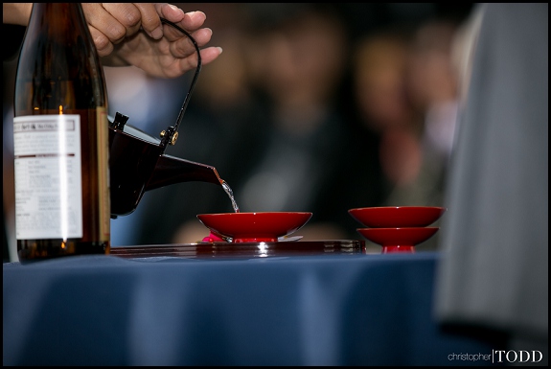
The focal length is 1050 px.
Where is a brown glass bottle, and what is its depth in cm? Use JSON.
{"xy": [59, 139], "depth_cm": 78.4}
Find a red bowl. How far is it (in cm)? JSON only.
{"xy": [255, 224], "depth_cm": 91.1}
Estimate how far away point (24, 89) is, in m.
0.83
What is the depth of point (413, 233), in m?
0.93
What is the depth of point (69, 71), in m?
0.84
